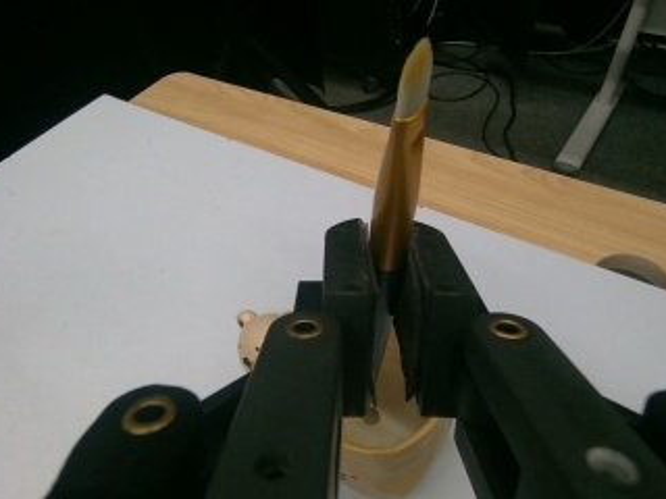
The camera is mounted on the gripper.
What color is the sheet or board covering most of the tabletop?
The tabletop is mostly covered by a plain white sheet or board.
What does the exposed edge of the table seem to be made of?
Light wood or wood laminate
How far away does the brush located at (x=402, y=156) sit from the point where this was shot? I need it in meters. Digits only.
0.088
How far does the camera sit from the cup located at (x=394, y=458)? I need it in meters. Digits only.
0.162
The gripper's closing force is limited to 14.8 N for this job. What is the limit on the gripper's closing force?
The closing force is limited to 14.8 N.
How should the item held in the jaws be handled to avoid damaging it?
Grip it gently by its handle and keep the bristles from pressing against anything.
